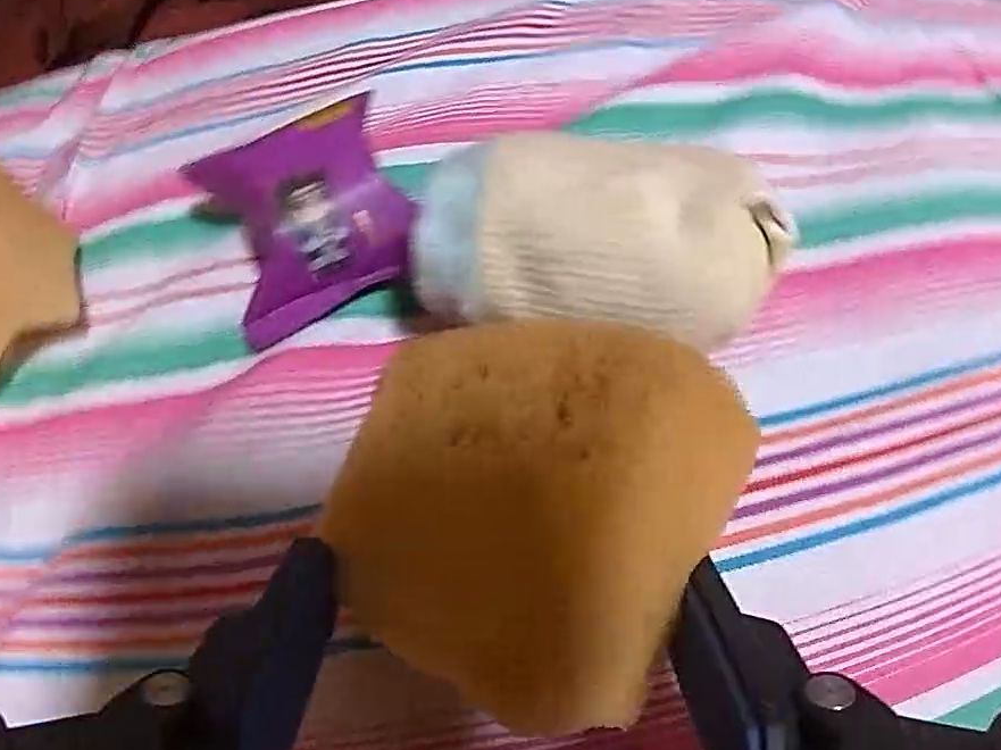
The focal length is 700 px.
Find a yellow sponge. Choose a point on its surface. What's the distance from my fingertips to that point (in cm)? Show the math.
Where the fingertips would meet: at (499, 562), depth ≈ 12.9 cm
Yellow sponge: at (539, 478), depth ≈ 9.9 cm
Ahead = object depth - fingertip depth = 9.9 - 12.9 = -3.0 cm
Right of the fingertips ≈ 0.5 cm
Down from the fingertips ≈ -2.1 cm
Distance = √(ahead² + right² + down²) = √((-3.0)² + 0.5² + (-2.1)²) = 3.7 cm
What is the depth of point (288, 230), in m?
0.154
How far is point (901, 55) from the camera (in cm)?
21.3
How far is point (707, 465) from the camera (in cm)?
10.1
